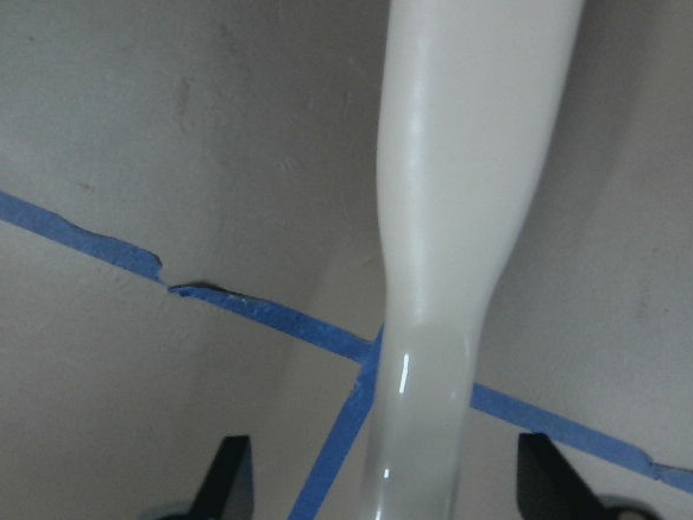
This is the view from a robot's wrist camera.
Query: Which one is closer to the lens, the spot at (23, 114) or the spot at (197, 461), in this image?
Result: the spot at (23, 114)
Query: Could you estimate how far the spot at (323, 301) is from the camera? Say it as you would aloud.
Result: nineteen centimetres
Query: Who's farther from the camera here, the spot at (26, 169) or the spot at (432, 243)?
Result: the spot at (26, 169)
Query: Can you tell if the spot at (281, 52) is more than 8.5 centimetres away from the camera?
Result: yep
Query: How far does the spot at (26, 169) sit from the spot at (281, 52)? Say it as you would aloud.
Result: ten centimetres
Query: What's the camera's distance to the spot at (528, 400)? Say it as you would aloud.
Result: twenty centimetres
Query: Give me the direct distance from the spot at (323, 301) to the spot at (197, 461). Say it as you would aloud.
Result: nine centimetres
